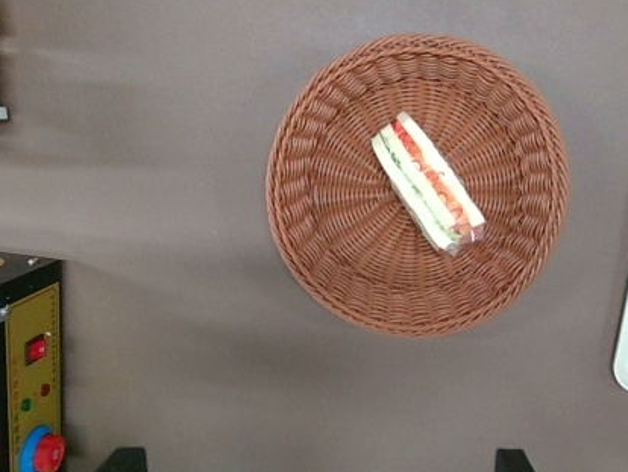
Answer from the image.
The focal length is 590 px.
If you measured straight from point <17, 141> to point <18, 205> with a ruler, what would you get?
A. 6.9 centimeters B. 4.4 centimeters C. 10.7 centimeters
A.
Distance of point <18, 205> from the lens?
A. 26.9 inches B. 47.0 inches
A.
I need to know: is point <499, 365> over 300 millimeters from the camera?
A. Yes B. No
A.
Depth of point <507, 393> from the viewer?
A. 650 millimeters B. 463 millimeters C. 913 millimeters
A.
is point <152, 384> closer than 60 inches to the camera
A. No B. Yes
B.
